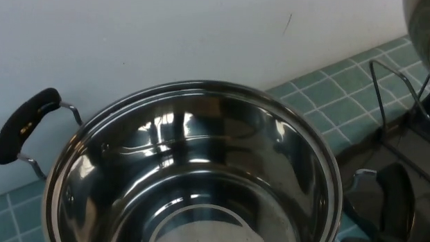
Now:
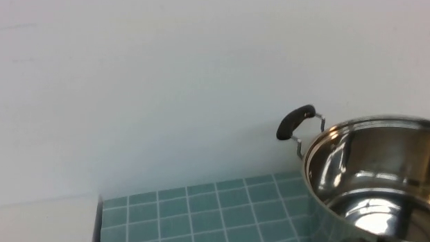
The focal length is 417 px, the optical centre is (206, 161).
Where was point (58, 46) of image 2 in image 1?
out of view
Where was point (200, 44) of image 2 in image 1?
out of view
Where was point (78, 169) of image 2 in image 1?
out of view
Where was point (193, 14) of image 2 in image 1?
out of view
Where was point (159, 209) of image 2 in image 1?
out of view
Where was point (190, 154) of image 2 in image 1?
out of view
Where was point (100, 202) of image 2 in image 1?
out of view
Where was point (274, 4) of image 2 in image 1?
out of view
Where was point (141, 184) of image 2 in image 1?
out of view
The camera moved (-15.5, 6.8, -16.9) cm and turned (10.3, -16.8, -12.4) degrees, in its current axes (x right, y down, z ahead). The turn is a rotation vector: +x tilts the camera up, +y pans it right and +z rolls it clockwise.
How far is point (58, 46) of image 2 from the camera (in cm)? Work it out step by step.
In image 1: out of view, so can't triangulate
Estimated depth ≈ 55.5 cm
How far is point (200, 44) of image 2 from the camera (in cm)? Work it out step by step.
In image 1: out of view, so can't triangulate
Estimated depth ≈ 56.8 cm
